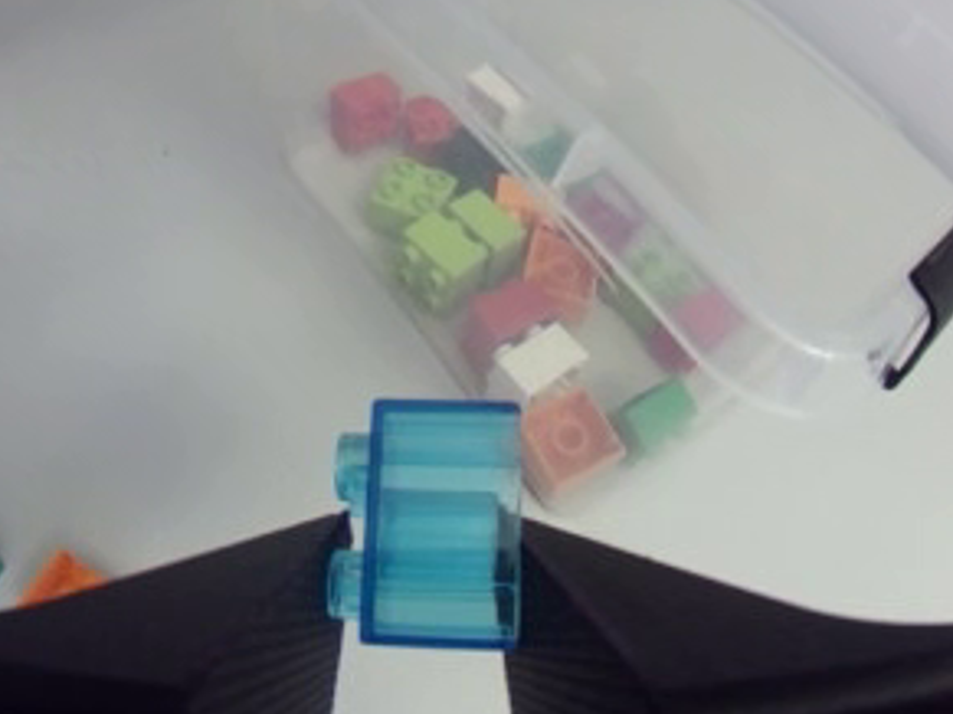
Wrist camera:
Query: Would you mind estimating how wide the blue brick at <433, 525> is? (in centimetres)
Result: 2.0 centimetres
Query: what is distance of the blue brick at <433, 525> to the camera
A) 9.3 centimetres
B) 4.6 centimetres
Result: A) 9.3 centimetres
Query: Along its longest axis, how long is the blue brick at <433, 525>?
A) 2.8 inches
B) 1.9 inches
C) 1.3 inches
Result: C) 1.3 inches
